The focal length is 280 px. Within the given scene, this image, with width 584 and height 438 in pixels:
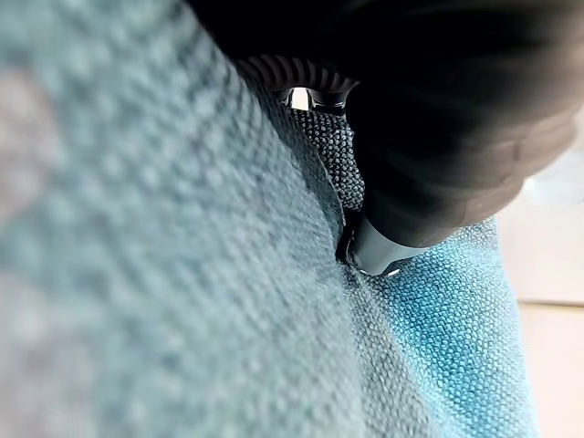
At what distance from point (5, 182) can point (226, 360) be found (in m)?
0.038

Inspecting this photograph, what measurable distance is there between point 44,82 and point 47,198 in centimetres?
1.3

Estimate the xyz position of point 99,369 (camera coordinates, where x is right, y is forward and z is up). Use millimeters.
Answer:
(-24, 35, -16)

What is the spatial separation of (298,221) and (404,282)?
5.2 cm

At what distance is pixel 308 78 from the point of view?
8.5 centimetres

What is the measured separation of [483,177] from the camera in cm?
5.8

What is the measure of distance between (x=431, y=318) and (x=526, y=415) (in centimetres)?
4.5

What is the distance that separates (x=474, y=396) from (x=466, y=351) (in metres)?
0.014

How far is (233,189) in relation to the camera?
0.184ft

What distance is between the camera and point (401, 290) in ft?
0.335

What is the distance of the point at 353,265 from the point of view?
3.65 inches

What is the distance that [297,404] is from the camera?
6.0cm

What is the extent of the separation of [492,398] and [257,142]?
0.110 metres

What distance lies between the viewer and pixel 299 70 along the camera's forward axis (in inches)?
3.14

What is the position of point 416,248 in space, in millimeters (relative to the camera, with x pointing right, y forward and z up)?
(33, 81, -4)

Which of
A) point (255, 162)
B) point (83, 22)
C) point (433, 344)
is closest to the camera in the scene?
point (83, 22)

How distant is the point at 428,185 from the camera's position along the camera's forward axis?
0.063 meters

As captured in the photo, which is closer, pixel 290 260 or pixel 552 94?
pixel 552 94

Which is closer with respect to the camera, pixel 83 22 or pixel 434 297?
pixel 83 22

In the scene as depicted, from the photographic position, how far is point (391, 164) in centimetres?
6.4

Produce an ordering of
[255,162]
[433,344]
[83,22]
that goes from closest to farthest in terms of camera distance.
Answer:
[83,22] < [255,162] < [433,344]

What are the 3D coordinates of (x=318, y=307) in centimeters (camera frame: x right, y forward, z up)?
(0.6, 7.7, -1.9)
